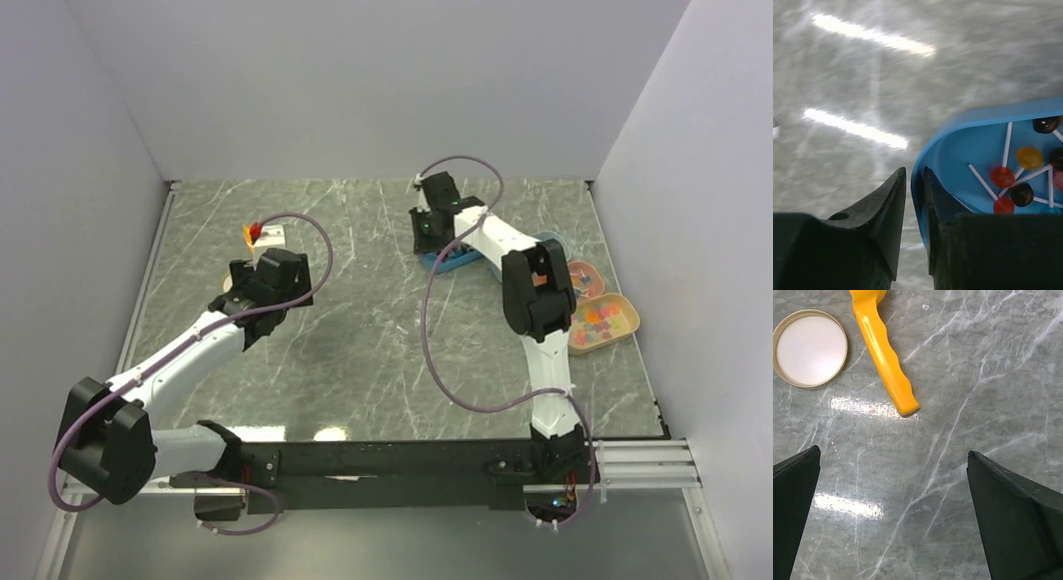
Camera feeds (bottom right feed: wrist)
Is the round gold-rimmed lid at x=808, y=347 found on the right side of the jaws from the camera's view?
No
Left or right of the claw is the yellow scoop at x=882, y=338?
Left
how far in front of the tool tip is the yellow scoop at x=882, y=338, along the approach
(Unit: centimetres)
14.0 cm
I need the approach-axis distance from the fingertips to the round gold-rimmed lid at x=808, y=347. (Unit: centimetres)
16.2 cm
